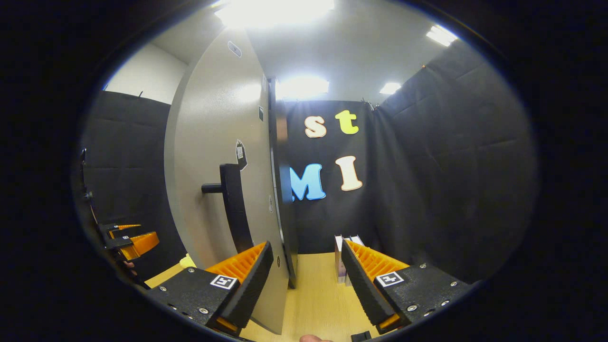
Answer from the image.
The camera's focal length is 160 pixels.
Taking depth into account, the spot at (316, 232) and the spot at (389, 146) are 88.5 cm apart.
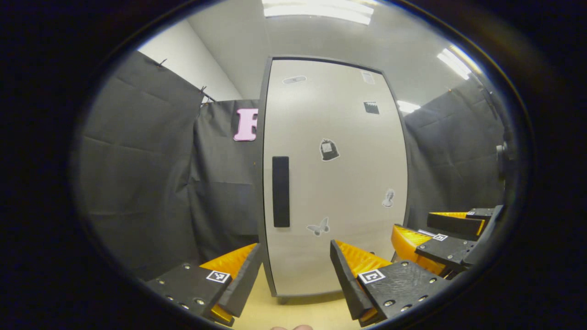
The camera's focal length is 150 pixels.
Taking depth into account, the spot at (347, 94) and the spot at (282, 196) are 32.7 cm apart.
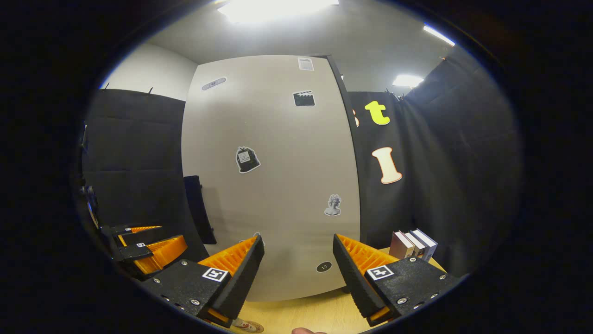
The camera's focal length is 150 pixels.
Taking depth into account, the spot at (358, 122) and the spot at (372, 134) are 16.9 cm apart.
